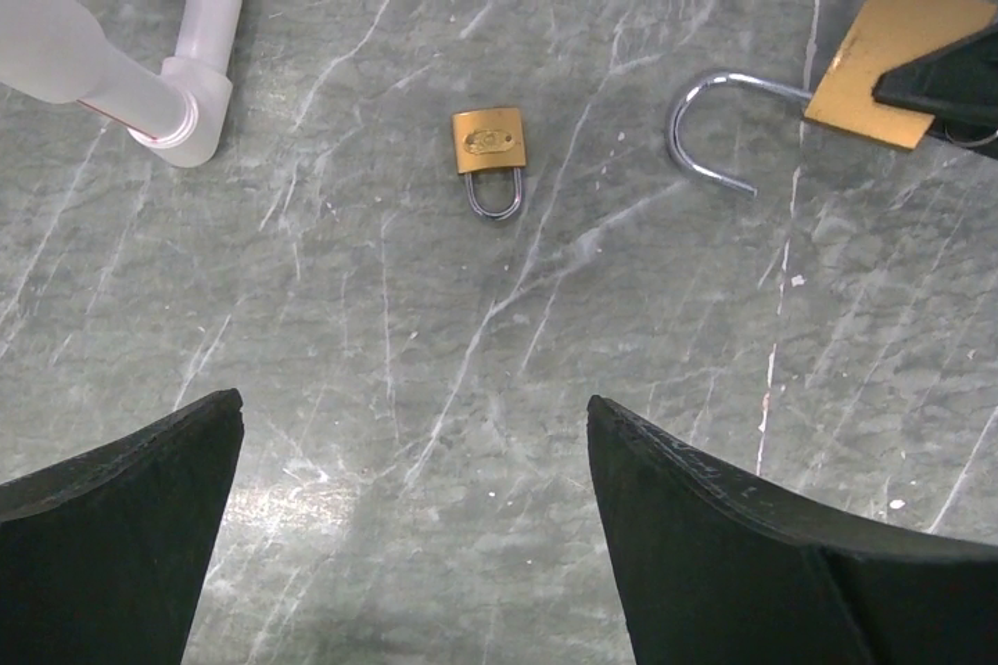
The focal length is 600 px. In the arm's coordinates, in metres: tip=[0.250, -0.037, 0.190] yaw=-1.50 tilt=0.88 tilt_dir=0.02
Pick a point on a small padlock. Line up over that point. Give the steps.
Small padlock: at (485, 130)
Going straight down, the gripper lands at: (410, 366)
Gap right in the image ≈ 0.038 m
Gap up in the image ≈ 0.125 m
Image right, in the arm's axes = (cos(yaw), sin(yaw)) = (cos(-1.50), sin(-1.50)) = (0.071, -0.997)
Image up, in the arm's axes = (-sin(yaw), cos(yaw)) = (0.997, 0.071)
Move = gap right · image right + gap up · image up = 0.038 · (0.071, -0.997) + 0.125 · (0.997, 0.071) = (0.127, -0.029) m
Target = tip + move = (0.250, -0.037) + (0.127, -0.029) = (0.377, -0.066) m
Length of the move = √(0.127² + (-0.029)²) = 0.130 m
Lined up before the move (within 0.02 m)? 0.130 ≥ 0.02, so no
